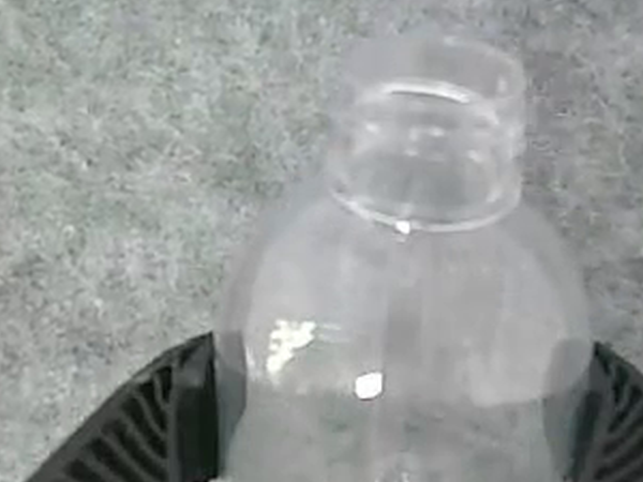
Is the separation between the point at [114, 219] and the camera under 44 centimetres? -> Yep
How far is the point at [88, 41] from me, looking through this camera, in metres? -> 0.235 metres
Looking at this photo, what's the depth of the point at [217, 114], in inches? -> 9.0 inches
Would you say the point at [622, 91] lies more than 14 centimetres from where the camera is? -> Yep
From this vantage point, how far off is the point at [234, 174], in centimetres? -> 22.4 centimetres
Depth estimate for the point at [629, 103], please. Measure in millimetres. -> 216 millimetres
